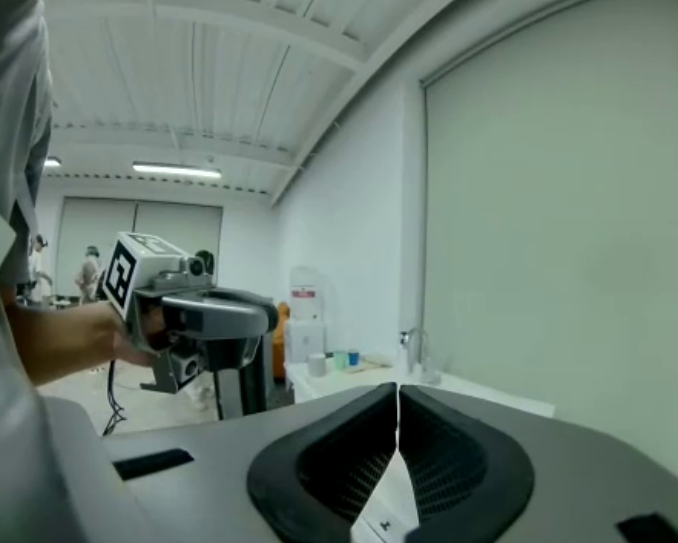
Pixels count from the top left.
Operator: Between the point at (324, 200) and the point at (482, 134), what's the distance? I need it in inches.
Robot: 62.0 in
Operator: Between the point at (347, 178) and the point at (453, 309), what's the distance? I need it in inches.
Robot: 51.5 in
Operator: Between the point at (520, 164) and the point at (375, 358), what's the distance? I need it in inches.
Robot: 46.0 in
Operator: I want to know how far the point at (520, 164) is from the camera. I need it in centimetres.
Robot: 69.7 cm
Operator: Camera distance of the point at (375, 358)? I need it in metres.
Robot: 1.195 m
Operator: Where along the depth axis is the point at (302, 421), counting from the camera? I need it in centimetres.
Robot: 7.6 cm
